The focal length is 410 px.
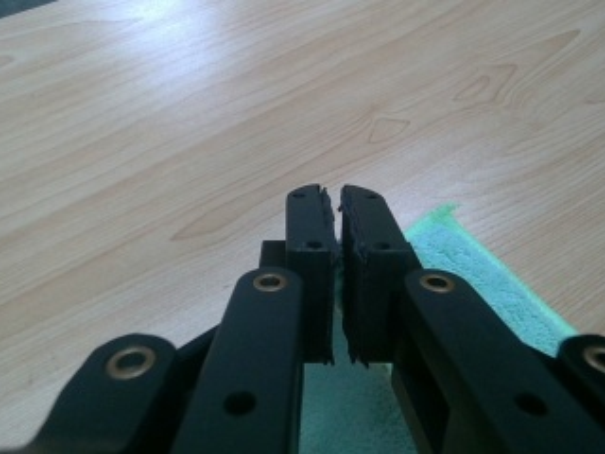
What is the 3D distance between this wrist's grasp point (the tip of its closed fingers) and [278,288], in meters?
0.040

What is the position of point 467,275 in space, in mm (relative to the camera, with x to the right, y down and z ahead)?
(83, 24, 206)

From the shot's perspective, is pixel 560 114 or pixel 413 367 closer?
pixel 413 367

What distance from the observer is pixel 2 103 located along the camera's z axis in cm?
24.2

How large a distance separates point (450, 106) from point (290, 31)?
12.1 cm

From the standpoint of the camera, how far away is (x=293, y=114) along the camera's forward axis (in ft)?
0.819

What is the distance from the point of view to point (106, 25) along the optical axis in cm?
27.7

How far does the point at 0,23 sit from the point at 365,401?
1.074 ft

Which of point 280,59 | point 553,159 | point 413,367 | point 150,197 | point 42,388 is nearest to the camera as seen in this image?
point 413,367

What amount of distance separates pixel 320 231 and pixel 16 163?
210 mm

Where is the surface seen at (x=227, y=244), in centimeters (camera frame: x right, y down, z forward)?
(-3.8, 0.9, 20.8)

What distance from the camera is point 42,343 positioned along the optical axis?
7.15 inches

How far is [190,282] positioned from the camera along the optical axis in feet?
0.650

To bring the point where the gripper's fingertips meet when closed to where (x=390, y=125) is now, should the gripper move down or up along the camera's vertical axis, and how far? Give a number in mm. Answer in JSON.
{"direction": "up", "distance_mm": 68}

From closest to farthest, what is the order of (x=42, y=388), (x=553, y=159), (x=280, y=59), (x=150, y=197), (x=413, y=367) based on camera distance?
(x=413, y=367) → (x=42, y=388) → (x=150, y=197) → (x=553, y=159) → (x=280, y=59)

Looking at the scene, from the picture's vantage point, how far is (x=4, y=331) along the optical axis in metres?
0.183

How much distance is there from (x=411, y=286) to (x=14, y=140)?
247 mm

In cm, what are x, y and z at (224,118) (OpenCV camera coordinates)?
(-4.7, -6.5, 24.5)

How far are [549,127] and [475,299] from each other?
0.772 feet

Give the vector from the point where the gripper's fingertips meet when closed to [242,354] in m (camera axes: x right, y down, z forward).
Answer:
(-0.019, 0.012, -0.053)

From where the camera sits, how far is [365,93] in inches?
10.24

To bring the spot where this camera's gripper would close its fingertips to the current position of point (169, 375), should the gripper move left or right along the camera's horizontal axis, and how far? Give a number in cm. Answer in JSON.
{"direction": "left", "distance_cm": 3.0}

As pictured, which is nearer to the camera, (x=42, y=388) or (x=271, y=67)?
(x=42, y=388)

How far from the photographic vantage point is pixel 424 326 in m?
0.067

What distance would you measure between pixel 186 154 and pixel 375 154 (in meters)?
0.109

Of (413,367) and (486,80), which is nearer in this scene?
(413,367)

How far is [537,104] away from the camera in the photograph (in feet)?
0.868
